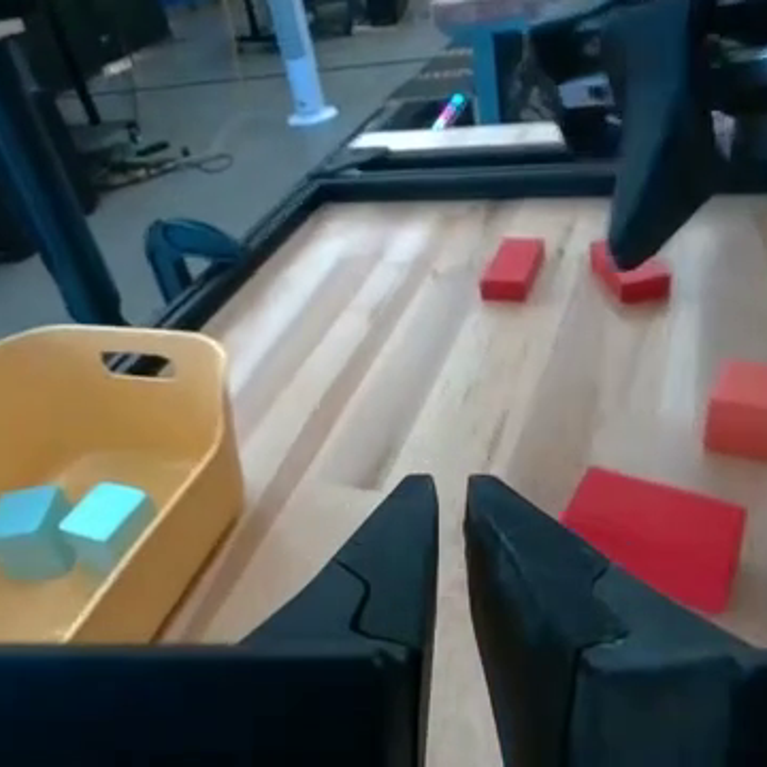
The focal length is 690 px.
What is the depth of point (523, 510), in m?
0.091
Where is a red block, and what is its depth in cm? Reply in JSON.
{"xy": [665, 531], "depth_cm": 24.7}
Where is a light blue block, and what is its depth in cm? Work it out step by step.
Location: (111, 514)
Edges: (77, 556), (138, 488)
Apparent span = √((138 - 77)² + (556 - 488)²) = 91 px
Real span ≈ 3.8 cm
Distance from the camera = focal length · real span / apparent span = 690 · 3.8 / 91 = 28.8 cm
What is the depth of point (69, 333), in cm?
34.2
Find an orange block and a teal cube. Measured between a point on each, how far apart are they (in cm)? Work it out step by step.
Orange block: pixel (751, 395), depth ≈ 29.3 cm
Teal cube: pixel (26, 544), depth ≈ 30.1 cm
Offset in the image plane ≈ 32.0 cm
Depth offset = 30.1 - 29.3 = 0.8 cm
Straight-line distance = √(offset in the image plane² + depth offset²) = √(32.0² + 0.8²) = 32.0 cm
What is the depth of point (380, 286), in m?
0.489
